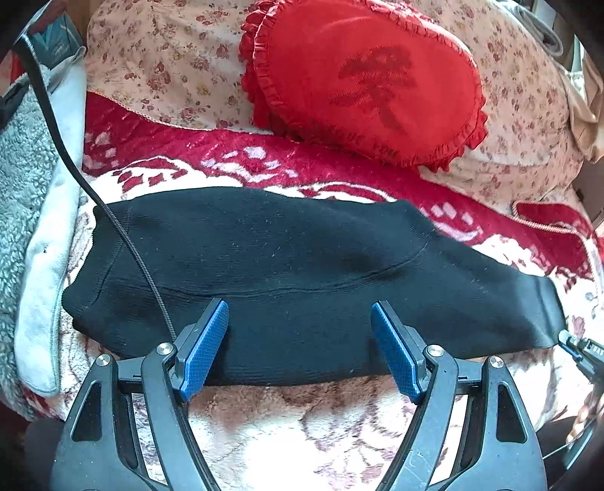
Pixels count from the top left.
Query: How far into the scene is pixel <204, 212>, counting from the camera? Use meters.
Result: roughly 0.161m
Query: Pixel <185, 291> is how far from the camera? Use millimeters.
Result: roughly 133mm
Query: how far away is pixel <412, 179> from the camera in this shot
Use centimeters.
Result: roughly 30.2cm
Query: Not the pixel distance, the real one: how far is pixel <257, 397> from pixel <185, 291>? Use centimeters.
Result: roughly 8.4cm
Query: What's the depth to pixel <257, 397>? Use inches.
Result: roughly 5.1in
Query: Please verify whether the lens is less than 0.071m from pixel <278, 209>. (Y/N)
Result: N
